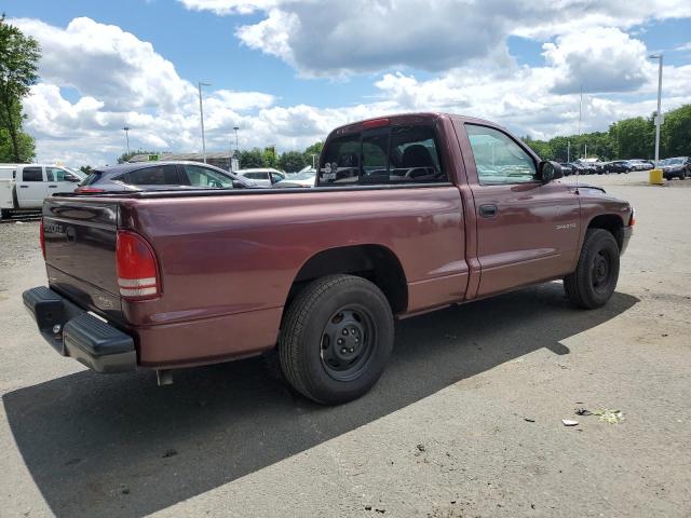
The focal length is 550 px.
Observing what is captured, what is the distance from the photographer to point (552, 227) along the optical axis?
492 centimetres

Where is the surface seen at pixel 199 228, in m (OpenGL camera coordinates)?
(-0.75, 0.16, -2.82)

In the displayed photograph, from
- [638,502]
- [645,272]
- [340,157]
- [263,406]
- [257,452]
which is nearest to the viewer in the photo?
[638,502]

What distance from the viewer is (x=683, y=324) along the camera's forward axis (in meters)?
5.07

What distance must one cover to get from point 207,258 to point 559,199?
348cm

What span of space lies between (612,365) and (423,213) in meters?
1.87

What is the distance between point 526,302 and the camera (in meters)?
6.04

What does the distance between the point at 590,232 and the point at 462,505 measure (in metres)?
3.85

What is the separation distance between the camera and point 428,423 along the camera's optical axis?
10.9ft

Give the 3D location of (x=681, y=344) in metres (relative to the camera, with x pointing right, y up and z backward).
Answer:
(2.76, -0.70, -4.52)

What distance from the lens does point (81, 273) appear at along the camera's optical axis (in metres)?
3.32

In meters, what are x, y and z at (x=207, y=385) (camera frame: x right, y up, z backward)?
(-1.01, -0.93, -4.02)

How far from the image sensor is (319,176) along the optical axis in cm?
548

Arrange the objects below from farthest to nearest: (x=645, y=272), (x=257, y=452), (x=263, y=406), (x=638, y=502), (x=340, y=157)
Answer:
(x=645, y=272), (x=340, y=157), (x=263, y=406), (x=257, y=452), (x=638, y=502)

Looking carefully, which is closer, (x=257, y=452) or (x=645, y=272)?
(x=257, y=452)

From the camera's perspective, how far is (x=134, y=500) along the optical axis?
264cm

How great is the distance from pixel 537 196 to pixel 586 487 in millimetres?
2740

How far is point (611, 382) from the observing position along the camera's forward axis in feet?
12.6

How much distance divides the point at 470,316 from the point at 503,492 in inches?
120

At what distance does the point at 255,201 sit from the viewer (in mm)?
3057

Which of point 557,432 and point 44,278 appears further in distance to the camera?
point 44,278

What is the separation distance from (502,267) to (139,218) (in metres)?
2.87

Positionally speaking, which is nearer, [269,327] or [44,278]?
[269,327]
